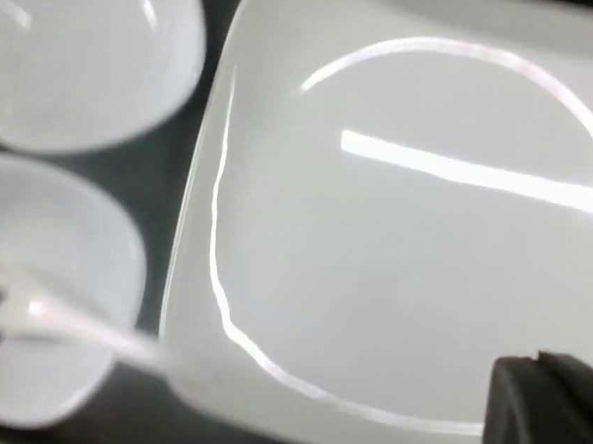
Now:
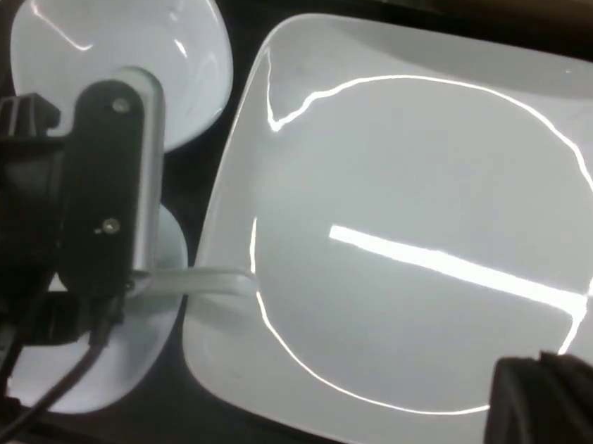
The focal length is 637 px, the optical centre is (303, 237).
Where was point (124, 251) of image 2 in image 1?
moved
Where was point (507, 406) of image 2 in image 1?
on the gripper
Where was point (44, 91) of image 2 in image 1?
out of view
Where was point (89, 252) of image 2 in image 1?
moved
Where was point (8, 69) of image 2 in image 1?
out of view
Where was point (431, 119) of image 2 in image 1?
[438, 98]
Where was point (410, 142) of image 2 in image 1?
[413, 126]
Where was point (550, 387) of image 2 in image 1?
on the gripper
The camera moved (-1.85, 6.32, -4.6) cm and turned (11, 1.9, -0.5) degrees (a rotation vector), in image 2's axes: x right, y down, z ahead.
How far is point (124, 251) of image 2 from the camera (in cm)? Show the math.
Same point in image 1: it moved, so can't triangulate
Depth ≈ 23.4 cm
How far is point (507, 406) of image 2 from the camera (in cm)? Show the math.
Same point in image 1: it moves with the camera, so can't triangulate
Depth ≈ 9.5 cm
